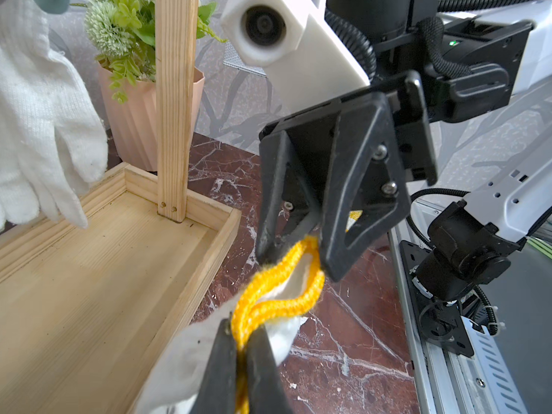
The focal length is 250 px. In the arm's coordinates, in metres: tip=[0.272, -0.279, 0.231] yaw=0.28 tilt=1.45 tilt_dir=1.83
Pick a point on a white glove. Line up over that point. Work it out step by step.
White glove: pixel (37, 81)
Going straight down, the gripper lands at: (243, 331)
Offset right in the image ≈ -0.155 m
Offset up in the image ≈ 0.137 m
Image right, in the arm's axes = (cos(yaw), sin(yaw)) = (cos(0.28), sin(0.28)) = (0.961, 0.276)
Image up, in the arm's axes = (-sin(yaw), cos(yaw)) = (-0.276, 0.961)
Move = offset right × image right + offset up × image up = -0.155 × (0.961, 0.276) + 0.137 × (-0.276, 0.961) = (-0.187, 0.089) m
Goal = tip + move = (0.272, -0.279) + (-0.187, 0.089) = (0.085, -0.190) m
Length of the move = √((-0.187)² + 0.089²) = 0.207 m
Lined up before the move (within 0.02 m)? 0.207 ≥ 0.02, so no
